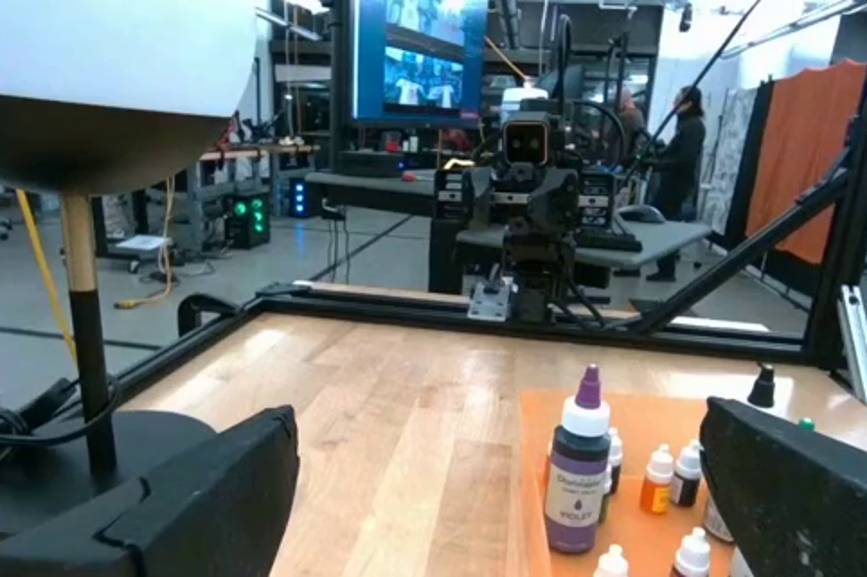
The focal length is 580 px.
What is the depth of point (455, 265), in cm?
112.7
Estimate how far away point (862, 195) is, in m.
0.644
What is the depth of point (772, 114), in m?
3.437
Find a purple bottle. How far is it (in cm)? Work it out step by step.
Pixel: (578, 459)
Endpoints: (566, 550), (592, 365)
Apparent size = √((592 - 566)² + (550 - 365)²) = 187 px
Real size ≈ 11.7 cm
Distance from the camera = focal length × real size / apparent size = 580 × 11.7 / 187 = 36.3 cm
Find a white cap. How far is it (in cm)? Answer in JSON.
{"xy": [695, 543], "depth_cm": 31.6}
